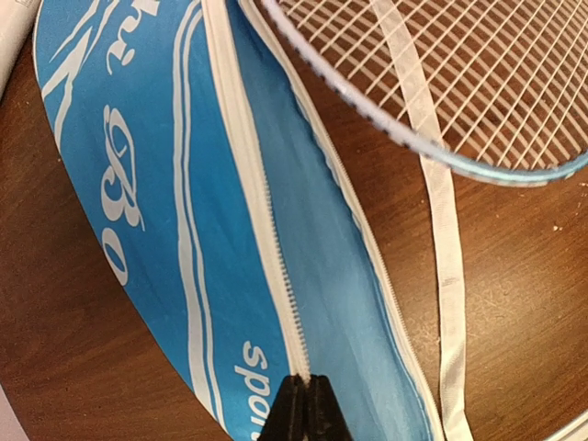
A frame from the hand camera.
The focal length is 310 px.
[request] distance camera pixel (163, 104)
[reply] Roughly 0.194 m.
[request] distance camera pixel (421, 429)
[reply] Roughly 0.186 m.
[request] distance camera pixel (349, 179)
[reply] Roughly 0.193 m.
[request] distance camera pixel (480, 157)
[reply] Roughly 0.184 m.
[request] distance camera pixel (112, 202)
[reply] Roughly 0.205 m.
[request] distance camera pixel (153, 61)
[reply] Roughly 0.192 m.
